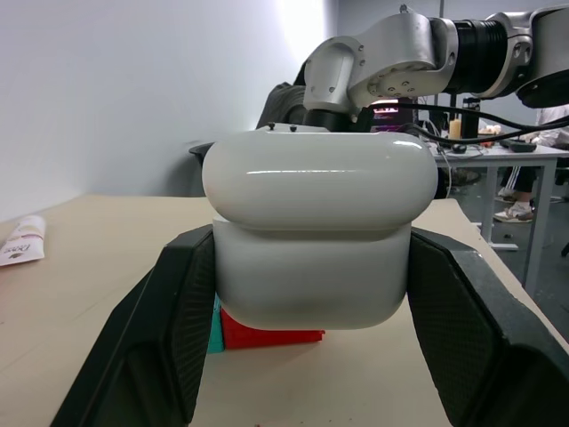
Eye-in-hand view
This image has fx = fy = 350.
Q1. Guess how far point column 253, row 302 is from the lens.
(A) 393 mm (B) 85 mm (C) 842 mm (D) 183 mm
A1. B

Q2. Which one's nearer, point column 477, row 298 or point column 406, row 281?
(A) point column 477, row 298 (B) point column 406, row 281
A2. A

Q3. Camera distance of point column 306, row 176?
(A) 76 mm (B) 112 mm
A3. A

Q4. Report the point-to-point distance between point column 253, row 302 and point column 321, row 139.
(A) 42 mm (B) 22 mm (C) 12 mm (D) 6 mm
A4. A

Q5. Any idea how far point column 335, row 322 is from point column 406, row 281?
(A) 21 mm (B) 44 mm
A5. A

